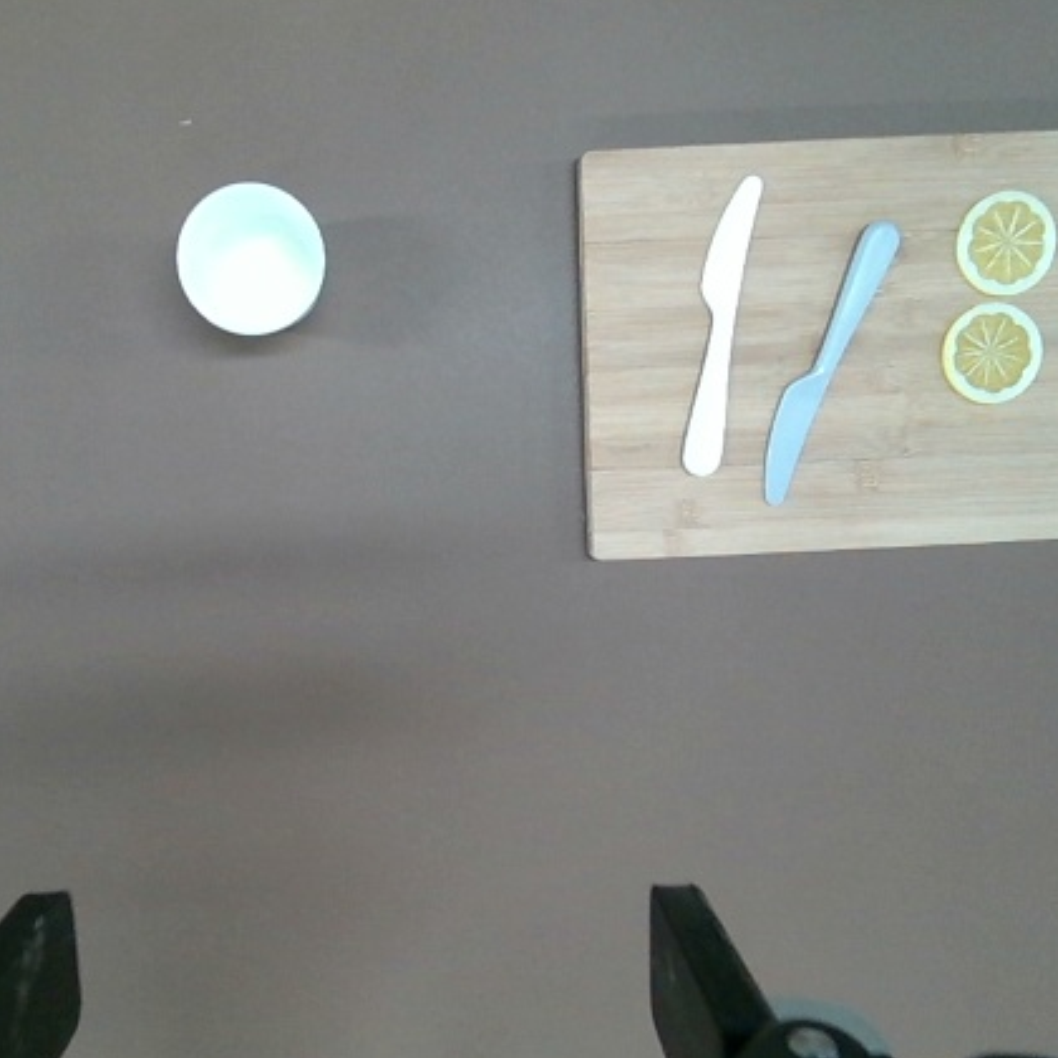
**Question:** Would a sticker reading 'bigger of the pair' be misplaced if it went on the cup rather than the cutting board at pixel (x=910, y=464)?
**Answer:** yes

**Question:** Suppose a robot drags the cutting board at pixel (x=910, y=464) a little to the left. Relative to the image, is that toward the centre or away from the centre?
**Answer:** toward the centre

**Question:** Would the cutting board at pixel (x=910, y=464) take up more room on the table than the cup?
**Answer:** yes

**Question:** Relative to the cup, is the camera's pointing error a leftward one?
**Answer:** no

